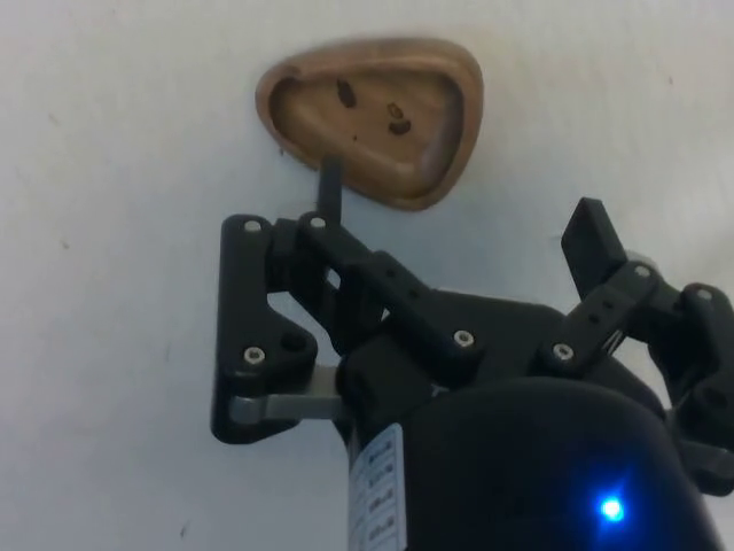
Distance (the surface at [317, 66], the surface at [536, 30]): 9.4 centimeters
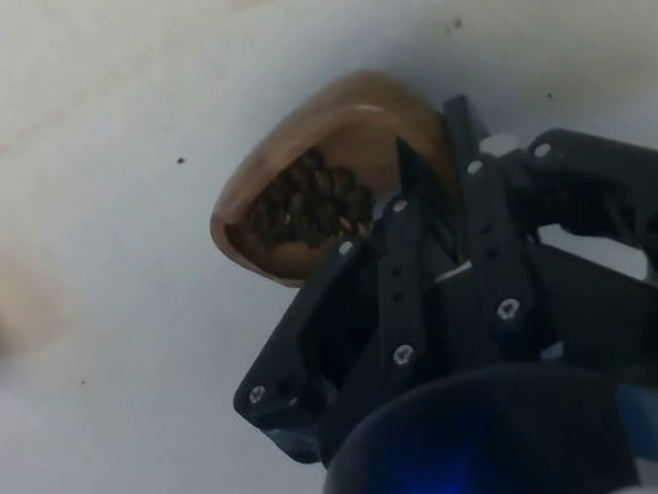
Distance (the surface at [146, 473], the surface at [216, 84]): 34.7 centimeters
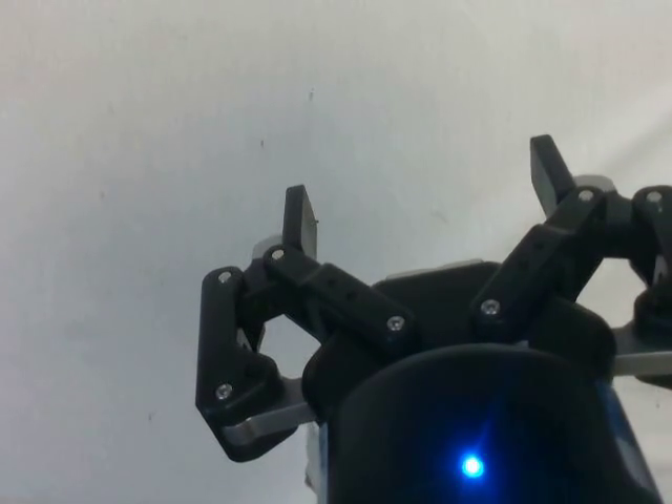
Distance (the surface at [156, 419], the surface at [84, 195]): 26.1 centimeters
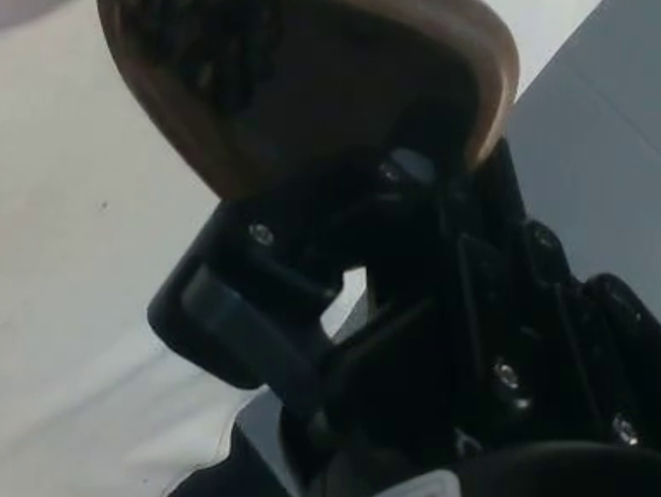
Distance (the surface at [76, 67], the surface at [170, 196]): 14.1 centimeters
